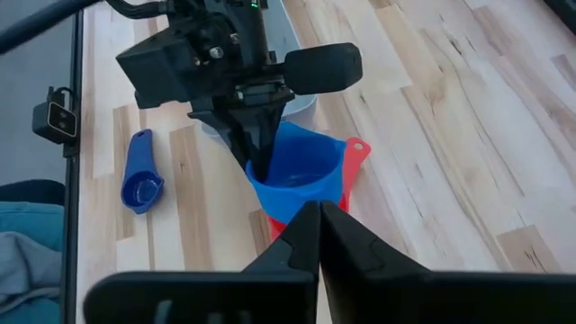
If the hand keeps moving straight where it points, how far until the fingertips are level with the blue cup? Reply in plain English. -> The fingertips would draw even with the blue cup after a forward move of 15.4 centimetres.
